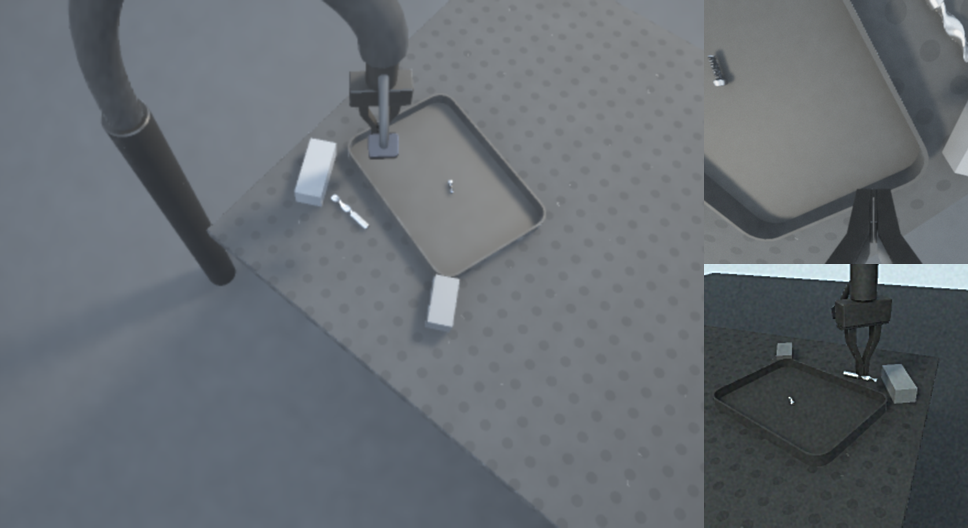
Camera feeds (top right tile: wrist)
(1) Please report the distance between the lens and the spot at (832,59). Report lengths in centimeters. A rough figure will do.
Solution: Around 15 cm.
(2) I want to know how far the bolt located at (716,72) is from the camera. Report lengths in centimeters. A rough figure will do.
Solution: 17 cm, roughly.
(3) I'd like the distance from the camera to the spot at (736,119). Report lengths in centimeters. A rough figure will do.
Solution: It's roughly 20 cm from the lens.
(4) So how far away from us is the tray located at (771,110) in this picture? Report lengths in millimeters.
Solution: The depth is 186 mm.
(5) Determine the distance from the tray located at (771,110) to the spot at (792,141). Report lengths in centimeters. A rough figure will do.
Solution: Just about 4 cm.
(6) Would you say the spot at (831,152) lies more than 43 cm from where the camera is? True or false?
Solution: False.
